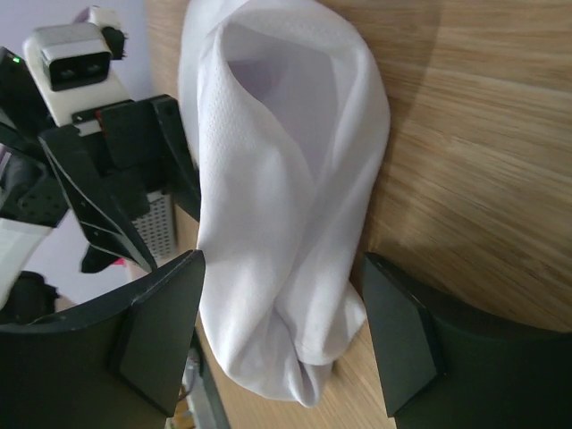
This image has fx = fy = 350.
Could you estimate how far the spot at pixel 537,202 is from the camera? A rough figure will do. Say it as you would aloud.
nine centimetres
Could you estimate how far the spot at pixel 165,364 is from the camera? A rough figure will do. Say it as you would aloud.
ten centimetres
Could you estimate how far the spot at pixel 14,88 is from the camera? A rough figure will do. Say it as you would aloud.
twenty-eight centimetres
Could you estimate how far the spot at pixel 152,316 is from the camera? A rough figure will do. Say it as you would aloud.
nine centimetres
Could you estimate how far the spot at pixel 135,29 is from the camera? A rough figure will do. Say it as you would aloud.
seventy-two centimetres
